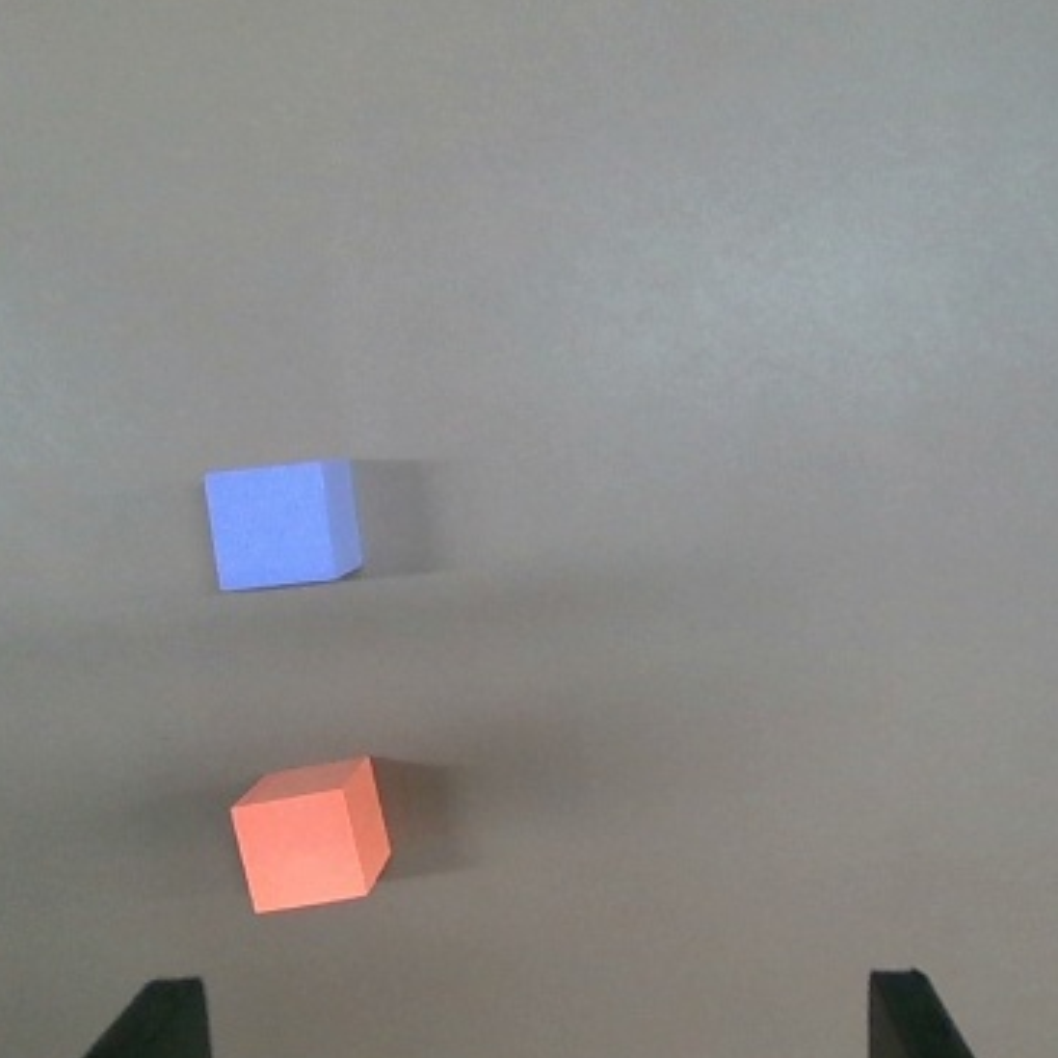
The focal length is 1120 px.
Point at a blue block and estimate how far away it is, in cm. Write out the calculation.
Location: (281, 521)
Endpoints: (278, 467), (291, 582)
Apparent size = √((291 − 278)² + (582 − 467)²) = 116 px
True size ≈ 5.8 cm
Depth = focal length × true size ÷ apparent size = 1120 × 5.8 ÷ 116 = 56.0 cm
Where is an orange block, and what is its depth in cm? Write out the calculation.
Location: (307, 825)
Endpoints: (241, 850), (383, 821)
Apparent size = √((383 − 241)² + (850 − 821)²) = 145 px
True size ≈ 7.5 cm
Depth = focal length × true size ÷ apparent size = 1120 × 7.5 ÷ 145 = 57.9 cm
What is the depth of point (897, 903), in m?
0.650
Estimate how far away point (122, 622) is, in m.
0.633
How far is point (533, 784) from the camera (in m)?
0.644
